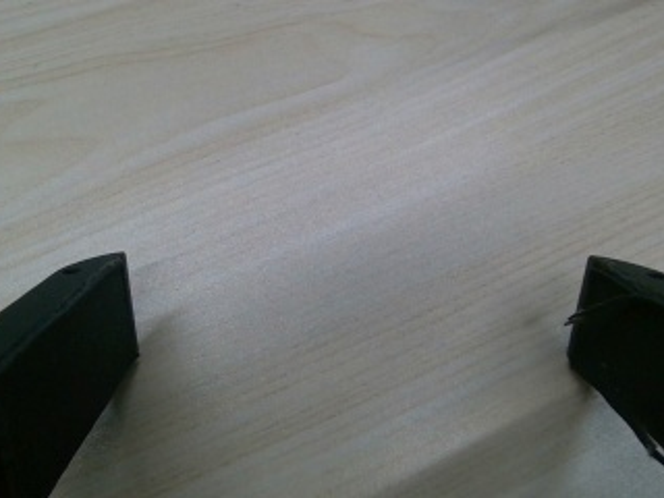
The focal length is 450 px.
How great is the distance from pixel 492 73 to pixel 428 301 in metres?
0.079

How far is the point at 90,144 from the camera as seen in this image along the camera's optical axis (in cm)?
12.4

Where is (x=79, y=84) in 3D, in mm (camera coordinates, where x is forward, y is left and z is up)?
(134, 77, 51)

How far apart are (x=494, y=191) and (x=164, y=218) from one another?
8.7cm

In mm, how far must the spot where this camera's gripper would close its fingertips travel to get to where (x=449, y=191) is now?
36

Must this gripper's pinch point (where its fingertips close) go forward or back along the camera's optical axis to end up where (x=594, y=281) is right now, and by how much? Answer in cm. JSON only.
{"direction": "back", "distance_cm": 3.3}

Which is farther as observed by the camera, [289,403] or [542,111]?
[542,111]

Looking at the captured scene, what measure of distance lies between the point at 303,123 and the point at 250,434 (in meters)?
0.084

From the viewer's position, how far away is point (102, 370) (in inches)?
2.92

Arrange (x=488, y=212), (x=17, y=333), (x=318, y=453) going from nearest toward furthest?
1. (x=17, y=333)
2. (x=318, y=453)
3. (x=488, y=212)

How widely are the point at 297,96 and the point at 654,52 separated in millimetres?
115

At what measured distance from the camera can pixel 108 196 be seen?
11.7cm

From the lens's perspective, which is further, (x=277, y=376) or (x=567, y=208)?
(x=567, y=208)

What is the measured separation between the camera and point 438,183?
0.123m

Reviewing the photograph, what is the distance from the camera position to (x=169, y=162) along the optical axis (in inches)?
4.81

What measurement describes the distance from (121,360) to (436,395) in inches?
2.59

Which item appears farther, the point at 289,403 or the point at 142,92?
the point at 142,92

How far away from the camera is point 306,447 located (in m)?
0.094

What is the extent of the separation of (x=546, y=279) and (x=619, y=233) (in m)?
0.025

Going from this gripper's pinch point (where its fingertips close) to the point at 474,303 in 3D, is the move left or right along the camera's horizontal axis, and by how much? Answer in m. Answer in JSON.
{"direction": "right", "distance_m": 0.029}

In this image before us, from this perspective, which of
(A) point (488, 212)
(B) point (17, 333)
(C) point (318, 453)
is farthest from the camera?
(A) point (488, 212)

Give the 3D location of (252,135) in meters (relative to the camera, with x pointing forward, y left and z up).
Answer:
(0.127, 0.023, 0.032)

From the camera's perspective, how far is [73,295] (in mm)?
67

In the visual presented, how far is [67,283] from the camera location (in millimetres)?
71

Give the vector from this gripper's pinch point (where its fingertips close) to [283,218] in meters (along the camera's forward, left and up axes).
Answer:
(0.002, 0.017, 0.015)

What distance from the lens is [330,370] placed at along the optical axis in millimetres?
101

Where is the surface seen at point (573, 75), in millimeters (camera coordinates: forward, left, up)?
(141, -74, 53)
